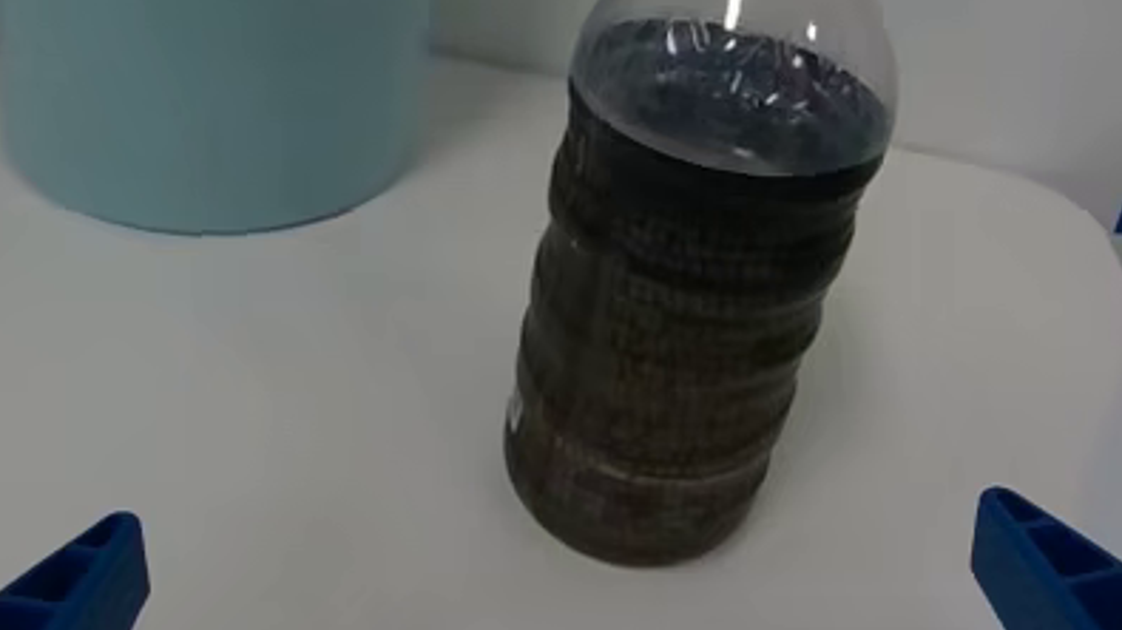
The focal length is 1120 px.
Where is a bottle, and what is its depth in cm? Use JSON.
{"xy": [722, 131], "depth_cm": 21.4}
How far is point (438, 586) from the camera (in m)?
0.266
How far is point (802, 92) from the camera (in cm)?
21.5
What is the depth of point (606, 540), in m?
0.275
